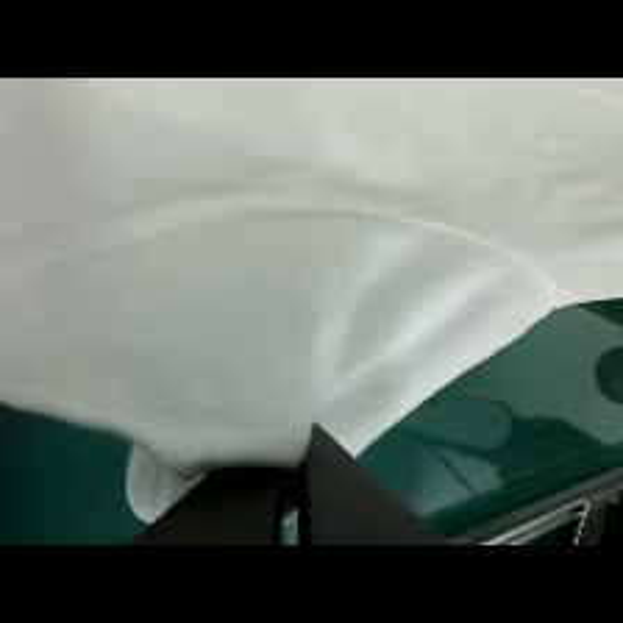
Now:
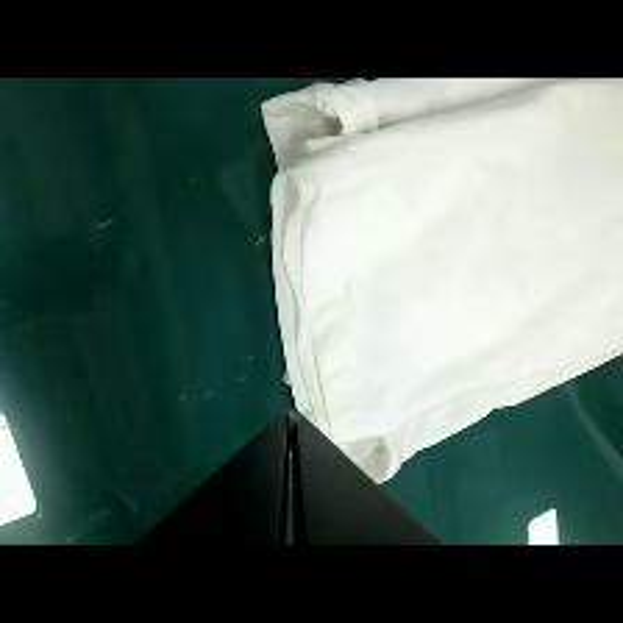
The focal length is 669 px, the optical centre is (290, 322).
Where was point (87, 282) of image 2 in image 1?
out of view
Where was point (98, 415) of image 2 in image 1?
out of view
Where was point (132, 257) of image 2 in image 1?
out of view
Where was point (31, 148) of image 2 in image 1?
out of view
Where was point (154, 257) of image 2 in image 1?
out of view
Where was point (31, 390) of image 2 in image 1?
out of view
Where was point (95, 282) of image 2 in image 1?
out of view
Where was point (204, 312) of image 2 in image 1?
out of view
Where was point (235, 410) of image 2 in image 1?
out of view
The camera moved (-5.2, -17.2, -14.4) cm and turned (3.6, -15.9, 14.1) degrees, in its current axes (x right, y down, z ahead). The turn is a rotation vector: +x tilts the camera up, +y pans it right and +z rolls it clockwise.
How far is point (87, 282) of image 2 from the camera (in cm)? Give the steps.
Same point in image 1: out of view, so can't triangulate
Estimated depth ≈ 31.7 cm
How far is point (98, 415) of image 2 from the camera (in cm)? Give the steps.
Same point in image 1: out of view, so can't triangulate
Estimated depth ≈ 33.4 cm
